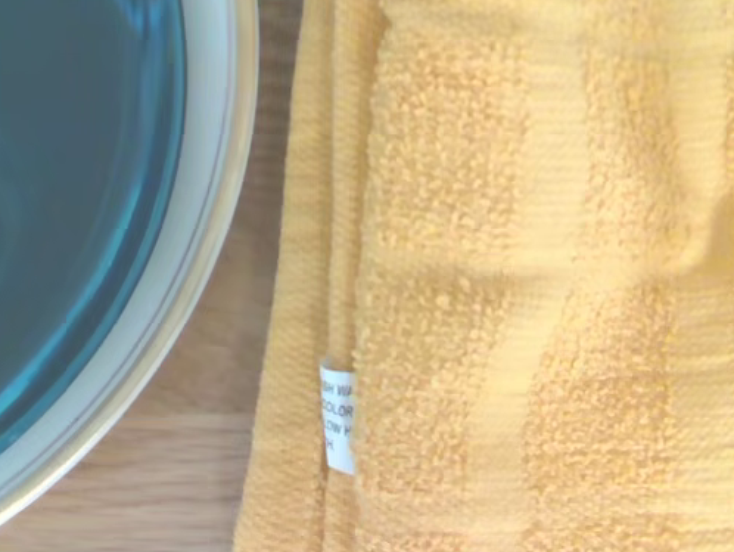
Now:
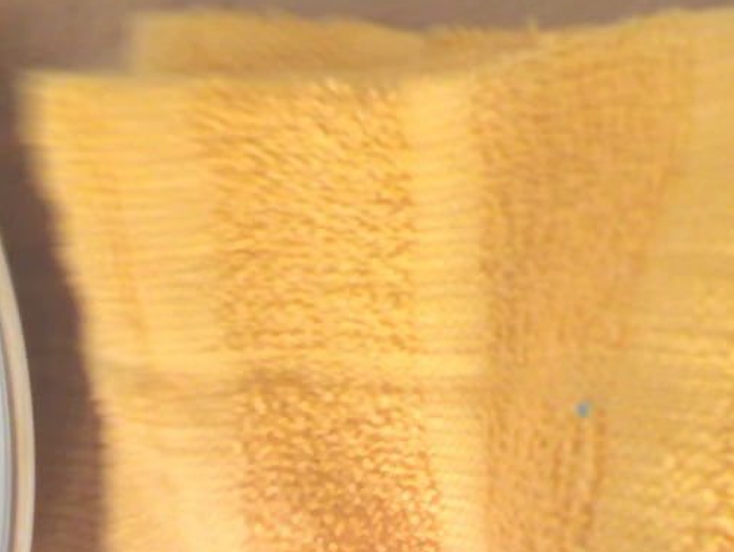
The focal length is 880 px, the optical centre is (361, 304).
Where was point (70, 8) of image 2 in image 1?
out of view
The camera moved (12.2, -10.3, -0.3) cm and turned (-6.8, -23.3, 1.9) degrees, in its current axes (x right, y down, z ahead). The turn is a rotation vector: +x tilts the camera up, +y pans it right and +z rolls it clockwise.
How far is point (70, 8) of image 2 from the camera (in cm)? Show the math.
Match in image 1: out of view, so can't triangulate
Estimated depth ~ 19.5 cm
